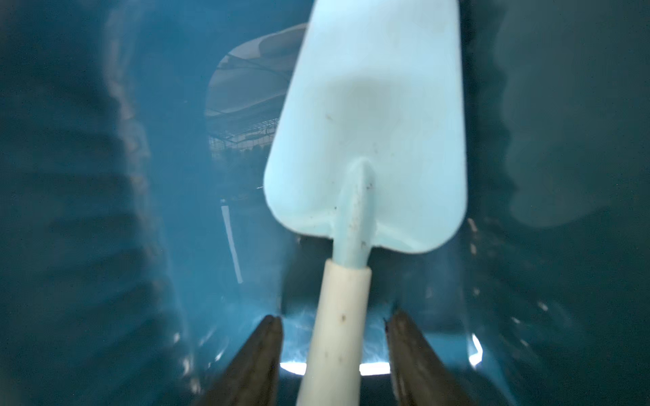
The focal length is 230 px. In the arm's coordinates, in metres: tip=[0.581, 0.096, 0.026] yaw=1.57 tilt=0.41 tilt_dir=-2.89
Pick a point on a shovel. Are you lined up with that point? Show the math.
Shovel: at (366, 179)
Where the gripper would land: (331, 328)
Gap right in the picture ≈ 0.013 m
Gap up in the picture ≈ 0.058 m
Picture right, in the arm's axes = (cos(yaw), sin(yaw)) = (cos(1.57), sin(1.57)) = (0.001, 1.000)
Picture up, in the arm's axes = (-sin(yaw), cos(yaw)) = (-1.000, 0.001)
Move = gap right * picture right + gap up * picture up = 0.013 * (0.001, 1.000) + 0.058 * (-1.000, 0.001) = (-0.058, 0.013) m
Goal = tip + move = (0.581, 0.096) + (-0.058, 0.013) = (0.523, 0.109) m
Distance to move = sqrt((-0.058)^2 + 0.013^2) = 0.059 m
Lined up (within 0.02 m)? 0.059 >= 0.02, so no
